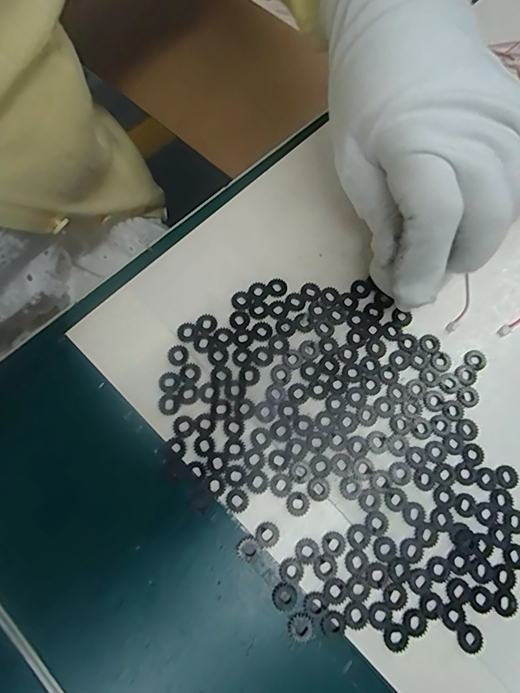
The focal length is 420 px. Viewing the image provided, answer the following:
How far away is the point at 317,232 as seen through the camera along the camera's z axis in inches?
9.29

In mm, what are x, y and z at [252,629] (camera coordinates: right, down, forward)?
(-3, 121, 180)

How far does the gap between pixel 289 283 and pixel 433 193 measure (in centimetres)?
8.3

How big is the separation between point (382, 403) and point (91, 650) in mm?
167

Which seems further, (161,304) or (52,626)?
(161,304)

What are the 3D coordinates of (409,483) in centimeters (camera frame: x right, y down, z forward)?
(7.0, 6.4, 19.8)

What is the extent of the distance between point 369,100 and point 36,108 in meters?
0.164

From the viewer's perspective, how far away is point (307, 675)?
0.175 m

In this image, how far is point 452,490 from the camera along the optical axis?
198 millimetres

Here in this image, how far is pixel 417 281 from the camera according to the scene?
19.2 cm

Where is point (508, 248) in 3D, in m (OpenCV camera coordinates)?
(0.143, -0.056, 0.241)

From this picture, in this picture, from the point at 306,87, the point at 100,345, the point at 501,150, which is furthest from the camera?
the point at 306,87

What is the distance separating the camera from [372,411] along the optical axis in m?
0.208

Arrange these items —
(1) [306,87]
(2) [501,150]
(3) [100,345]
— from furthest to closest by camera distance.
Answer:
(1) [306,87] > (3) [100,345] > (2) [501,150]

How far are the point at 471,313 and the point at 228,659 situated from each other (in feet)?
0.664

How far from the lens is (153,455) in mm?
202

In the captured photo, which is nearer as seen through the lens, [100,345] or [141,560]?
[141,560]

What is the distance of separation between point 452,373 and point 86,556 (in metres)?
0.194

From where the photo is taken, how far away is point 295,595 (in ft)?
0.600

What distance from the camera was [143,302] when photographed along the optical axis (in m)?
0.224

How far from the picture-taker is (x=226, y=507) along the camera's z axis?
7.65 inches

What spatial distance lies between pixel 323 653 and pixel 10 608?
0.437 feet
